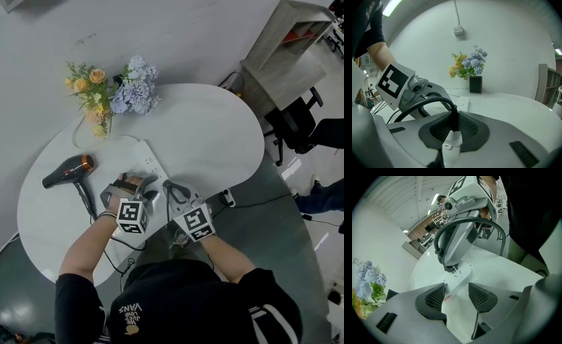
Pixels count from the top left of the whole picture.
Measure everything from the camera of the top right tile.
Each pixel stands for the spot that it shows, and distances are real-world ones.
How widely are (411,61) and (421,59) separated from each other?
0.224 m

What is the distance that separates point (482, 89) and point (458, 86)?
0.237m

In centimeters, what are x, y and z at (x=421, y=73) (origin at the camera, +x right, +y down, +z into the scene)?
(-46.4, -13.1, 61.9)

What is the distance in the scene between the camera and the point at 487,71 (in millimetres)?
460

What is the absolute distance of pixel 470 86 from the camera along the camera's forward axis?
410mm

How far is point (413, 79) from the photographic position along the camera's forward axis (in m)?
0.096

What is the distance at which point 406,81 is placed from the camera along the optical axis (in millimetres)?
89

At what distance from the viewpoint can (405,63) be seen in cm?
66.4

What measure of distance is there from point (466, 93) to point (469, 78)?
0.388 ft

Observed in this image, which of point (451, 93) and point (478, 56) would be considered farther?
point (451, 93)

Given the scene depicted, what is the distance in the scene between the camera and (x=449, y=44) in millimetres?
481

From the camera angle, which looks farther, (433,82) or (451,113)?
(433,82)

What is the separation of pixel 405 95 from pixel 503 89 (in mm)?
680

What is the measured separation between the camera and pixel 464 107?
19.9cm

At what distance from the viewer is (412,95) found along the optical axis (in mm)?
100

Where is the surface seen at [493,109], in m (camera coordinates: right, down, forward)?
(0.161, 0.112, 0.203)

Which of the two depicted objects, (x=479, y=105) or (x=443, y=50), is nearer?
(x=479, y=105)
